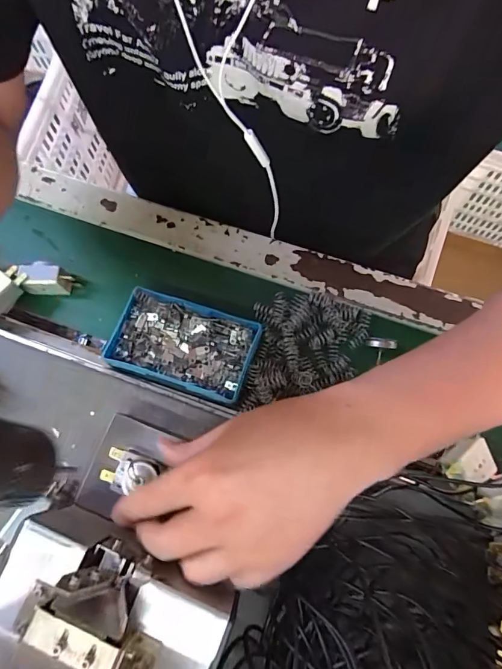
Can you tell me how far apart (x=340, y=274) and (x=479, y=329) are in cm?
17.0

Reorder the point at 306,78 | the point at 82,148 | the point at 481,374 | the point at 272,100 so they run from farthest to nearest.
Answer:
1. the point at 82,148
2. the point at 272,100
3. the point at 306,78
4. the point at 481,374

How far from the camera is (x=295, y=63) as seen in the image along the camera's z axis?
24.8 centimetres

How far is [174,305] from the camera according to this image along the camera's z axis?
0.366 meters

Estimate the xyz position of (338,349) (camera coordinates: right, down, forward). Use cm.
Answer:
(7.4, 1.2, 36.0)

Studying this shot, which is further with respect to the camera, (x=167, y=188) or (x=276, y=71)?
(x=167, y=188)

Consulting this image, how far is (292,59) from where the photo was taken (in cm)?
24.6

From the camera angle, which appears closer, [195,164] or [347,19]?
[347,19]

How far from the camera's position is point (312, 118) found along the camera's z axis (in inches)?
11.21

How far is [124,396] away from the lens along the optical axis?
1.089ft

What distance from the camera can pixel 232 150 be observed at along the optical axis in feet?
1.163

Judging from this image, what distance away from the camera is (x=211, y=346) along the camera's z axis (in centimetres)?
36.3

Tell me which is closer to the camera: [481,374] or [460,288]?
[481,374]

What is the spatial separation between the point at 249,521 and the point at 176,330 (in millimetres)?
188

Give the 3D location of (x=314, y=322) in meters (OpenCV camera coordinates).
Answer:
(0.055, -0.011, 0.366)

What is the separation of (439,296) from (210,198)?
8.99 inches

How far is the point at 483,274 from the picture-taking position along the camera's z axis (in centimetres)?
109.3

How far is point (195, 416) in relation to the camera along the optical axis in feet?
1.074

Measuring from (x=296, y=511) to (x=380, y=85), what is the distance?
24.3cm

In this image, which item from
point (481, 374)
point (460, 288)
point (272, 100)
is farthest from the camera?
point (460, 288)

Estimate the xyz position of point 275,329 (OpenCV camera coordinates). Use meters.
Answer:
(0.021, -0.004, 0.361)

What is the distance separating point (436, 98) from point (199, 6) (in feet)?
0.477

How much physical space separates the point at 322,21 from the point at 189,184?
0.199m
